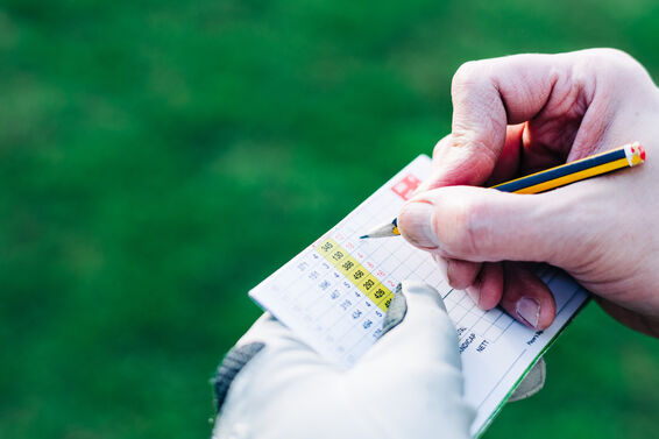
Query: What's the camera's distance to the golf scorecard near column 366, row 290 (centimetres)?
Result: Estimated at 27.8 centimeters.
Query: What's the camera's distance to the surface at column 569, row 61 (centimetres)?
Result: Estimated at 29.4 centimeters.
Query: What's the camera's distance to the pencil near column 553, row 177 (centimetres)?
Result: Estimated at 26.6 centimeters.
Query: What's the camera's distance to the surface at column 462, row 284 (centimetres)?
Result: Estimated at 28.3 centimeters.
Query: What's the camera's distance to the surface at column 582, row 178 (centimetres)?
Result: Estimated at 26.4 centimeters.
